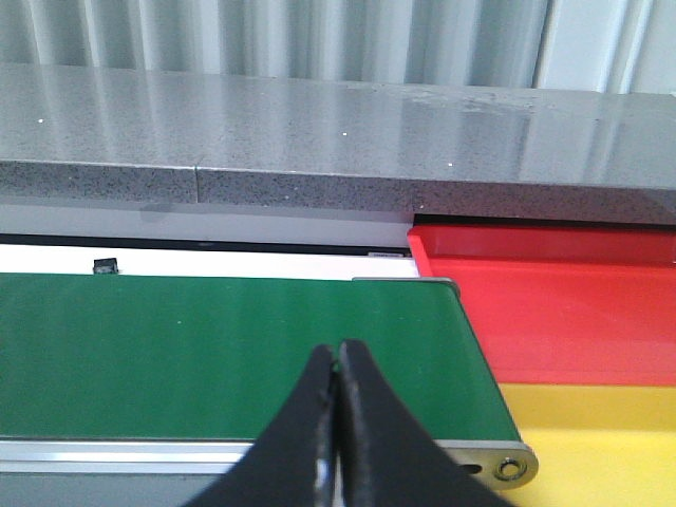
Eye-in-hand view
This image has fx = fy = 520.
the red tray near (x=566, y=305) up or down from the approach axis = Down.
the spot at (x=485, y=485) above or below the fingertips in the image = Below.
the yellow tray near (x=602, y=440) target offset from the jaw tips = 0.17 m right / 0.17 m down / 0.18 m forward.
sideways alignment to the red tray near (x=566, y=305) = 0.21 m right.
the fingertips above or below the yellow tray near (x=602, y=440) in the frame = Above.
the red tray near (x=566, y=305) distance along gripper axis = 0.34 m.
